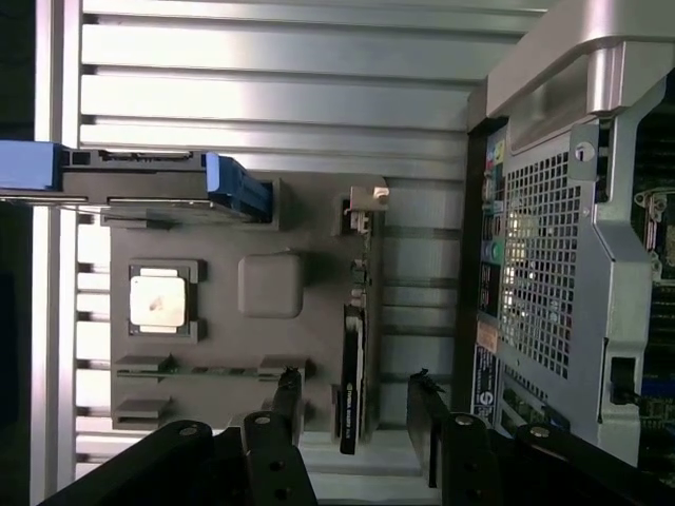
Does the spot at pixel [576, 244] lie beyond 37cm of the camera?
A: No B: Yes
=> A
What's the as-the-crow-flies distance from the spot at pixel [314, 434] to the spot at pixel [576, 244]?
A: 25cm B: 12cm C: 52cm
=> A
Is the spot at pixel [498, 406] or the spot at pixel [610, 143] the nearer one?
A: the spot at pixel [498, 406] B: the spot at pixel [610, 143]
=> B
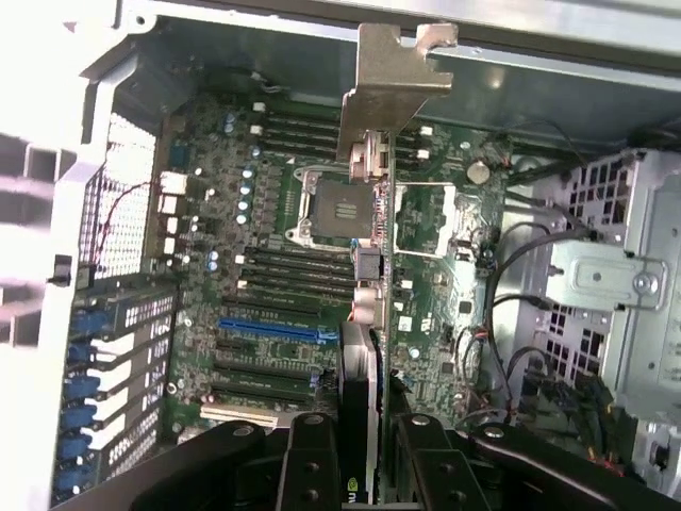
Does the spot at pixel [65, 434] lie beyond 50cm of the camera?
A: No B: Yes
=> A
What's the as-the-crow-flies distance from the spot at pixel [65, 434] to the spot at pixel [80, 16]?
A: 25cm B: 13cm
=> A
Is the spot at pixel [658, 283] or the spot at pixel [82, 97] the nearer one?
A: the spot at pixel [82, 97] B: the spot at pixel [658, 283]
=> A
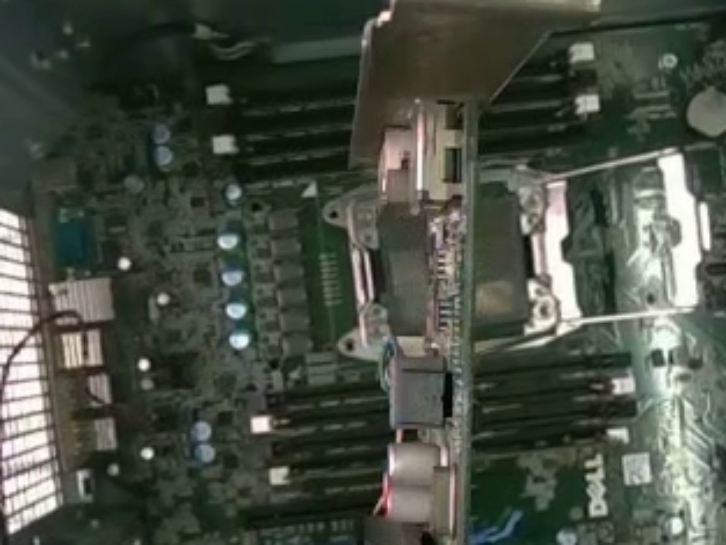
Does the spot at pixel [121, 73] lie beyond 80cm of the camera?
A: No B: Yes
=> A
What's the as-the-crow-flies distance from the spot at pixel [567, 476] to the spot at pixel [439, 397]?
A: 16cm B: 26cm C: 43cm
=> B
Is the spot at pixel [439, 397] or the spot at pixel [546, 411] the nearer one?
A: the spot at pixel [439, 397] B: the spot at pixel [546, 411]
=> A
